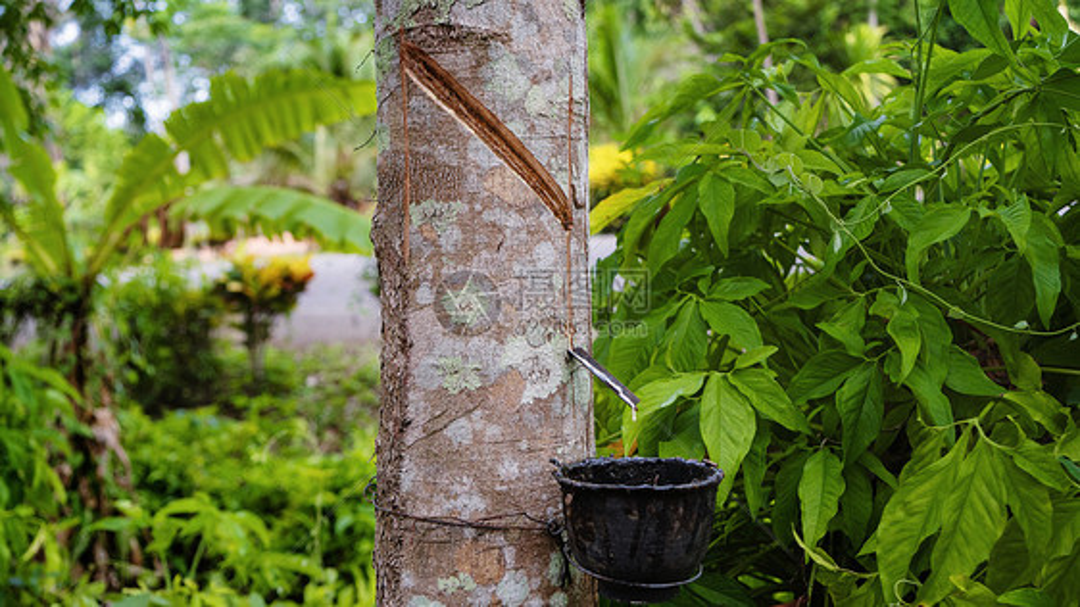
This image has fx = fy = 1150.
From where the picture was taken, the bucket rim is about 93.1 centimeters away.
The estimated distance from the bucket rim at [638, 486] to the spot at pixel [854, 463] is 25.4 centimeters.
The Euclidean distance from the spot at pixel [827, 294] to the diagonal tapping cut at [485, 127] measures 36.2 centimeters.
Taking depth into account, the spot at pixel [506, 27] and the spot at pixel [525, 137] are 9.8 centimeters apart.
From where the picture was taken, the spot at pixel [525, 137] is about 101.5 centimeters away.
